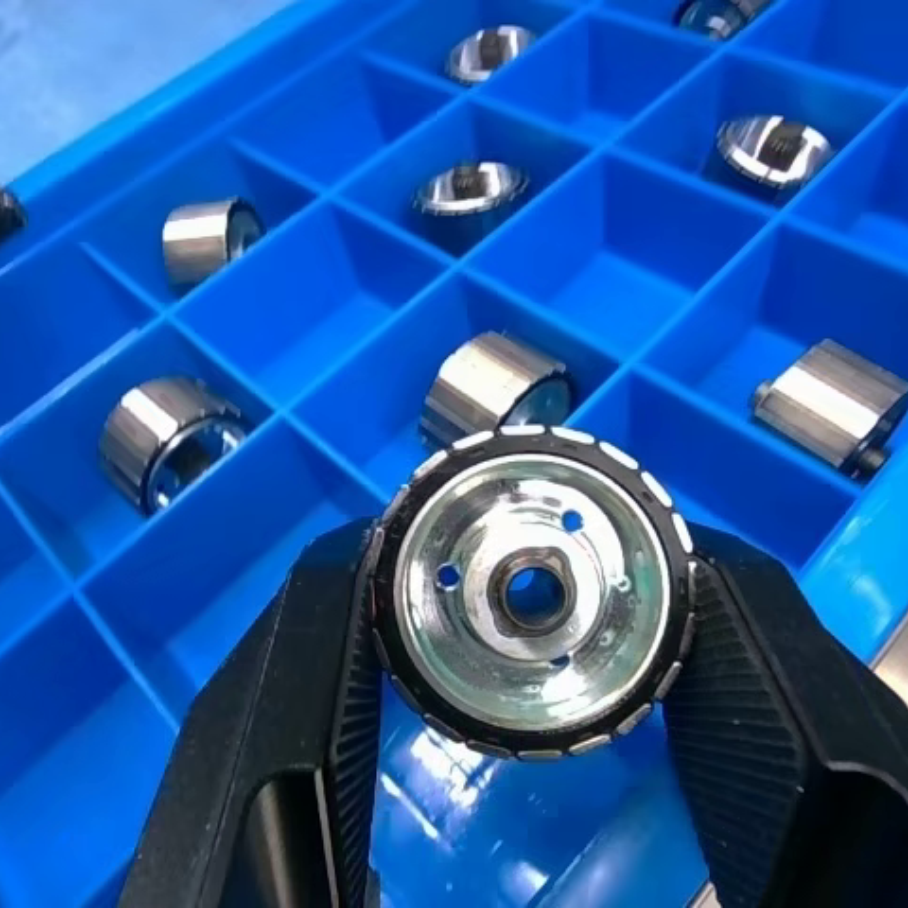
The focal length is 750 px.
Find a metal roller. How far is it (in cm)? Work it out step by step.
Position in the image: (494, 383)
Edges: (425, 398), (565, 370)
Size in pixels = sqrt((565 - 425)**2 + (398 - 370)**2) = 143 px
Real size ~ 3.2 cm
Distance = focal length * real size / size in pixels = 750 * 3.2 / 143 = 16.8 cm
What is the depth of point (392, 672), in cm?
8.3
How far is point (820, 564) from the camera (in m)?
0.115
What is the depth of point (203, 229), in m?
0.207
